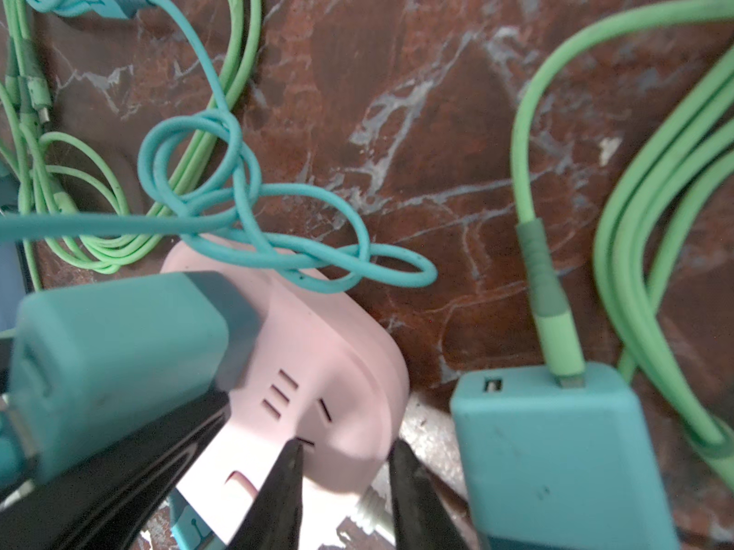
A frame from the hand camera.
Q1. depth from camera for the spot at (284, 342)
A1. 92 mm.

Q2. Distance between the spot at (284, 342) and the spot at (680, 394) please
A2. 100 mm.

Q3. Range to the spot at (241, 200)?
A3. 82 mm.

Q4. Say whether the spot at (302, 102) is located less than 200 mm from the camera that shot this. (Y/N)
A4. Y.

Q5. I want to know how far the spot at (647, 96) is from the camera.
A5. 83 mm.

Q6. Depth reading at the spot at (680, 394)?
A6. 79 mm.

